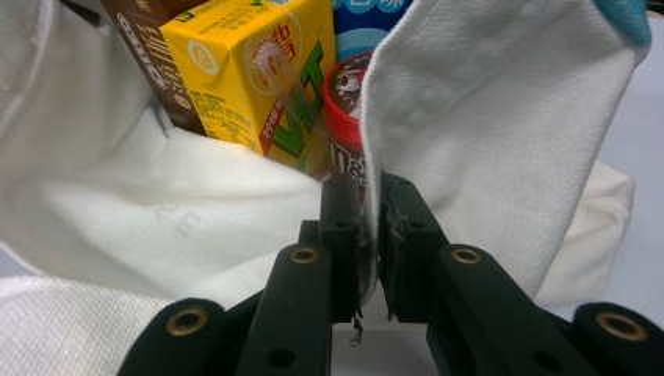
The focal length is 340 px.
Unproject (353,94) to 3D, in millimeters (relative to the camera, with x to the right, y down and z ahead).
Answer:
(9, -41, 149)

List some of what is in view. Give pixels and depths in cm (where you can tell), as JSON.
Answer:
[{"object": "dark brown packet", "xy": [147, 38]}, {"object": "yellow drink carton", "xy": [252, 74], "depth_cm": 13.1}, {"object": "red-lidded tub", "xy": [345, 110], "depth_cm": 14.4}]

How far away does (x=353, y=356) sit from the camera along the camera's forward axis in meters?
0.151

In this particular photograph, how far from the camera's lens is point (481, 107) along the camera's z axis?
0.312ft

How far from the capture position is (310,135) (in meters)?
0.178

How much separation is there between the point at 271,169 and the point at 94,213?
0.265ft

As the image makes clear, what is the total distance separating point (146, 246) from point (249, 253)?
1.70 inches

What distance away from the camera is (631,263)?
0.170 meters

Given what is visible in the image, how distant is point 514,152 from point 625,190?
0.403 ft

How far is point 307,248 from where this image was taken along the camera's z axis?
72 millimetres

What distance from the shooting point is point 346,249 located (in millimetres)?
75

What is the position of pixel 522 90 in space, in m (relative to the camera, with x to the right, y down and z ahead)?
(0.050, -0.026, 0.089)

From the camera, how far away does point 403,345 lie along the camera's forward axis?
15.3 cm

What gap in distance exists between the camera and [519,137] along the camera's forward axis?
0.310ft

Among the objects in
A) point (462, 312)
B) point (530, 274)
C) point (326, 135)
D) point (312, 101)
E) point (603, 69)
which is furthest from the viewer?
point (326, 135)

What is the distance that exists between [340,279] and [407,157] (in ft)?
0.150

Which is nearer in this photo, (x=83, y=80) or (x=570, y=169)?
(x=570, y=169)

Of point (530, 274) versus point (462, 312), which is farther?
point (530, 274)
